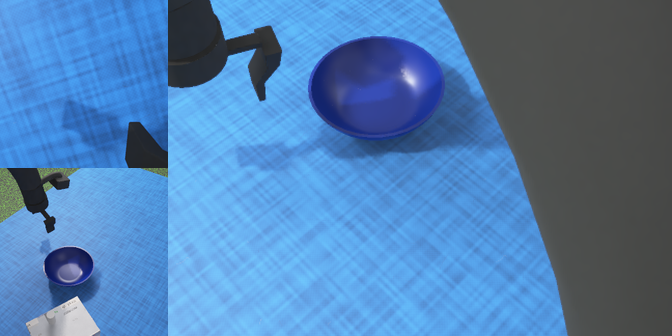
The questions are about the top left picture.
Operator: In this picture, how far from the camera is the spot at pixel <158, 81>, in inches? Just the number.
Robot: 6.9
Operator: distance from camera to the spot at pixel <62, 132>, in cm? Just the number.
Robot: 18.2
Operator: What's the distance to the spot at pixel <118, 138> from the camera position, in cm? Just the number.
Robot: 18.4
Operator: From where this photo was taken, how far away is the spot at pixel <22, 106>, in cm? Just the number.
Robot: 17.6
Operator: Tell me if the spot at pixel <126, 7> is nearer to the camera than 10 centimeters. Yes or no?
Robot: no
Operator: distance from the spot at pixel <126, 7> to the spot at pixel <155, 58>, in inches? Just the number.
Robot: 1.7
